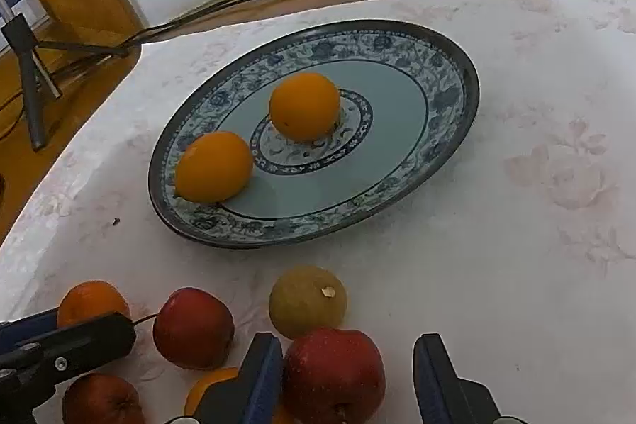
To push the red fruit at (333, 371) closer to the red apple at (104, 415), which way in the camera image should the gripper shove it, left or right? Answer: Left
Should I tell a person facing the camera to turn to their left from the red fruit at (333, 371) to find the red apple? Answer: No
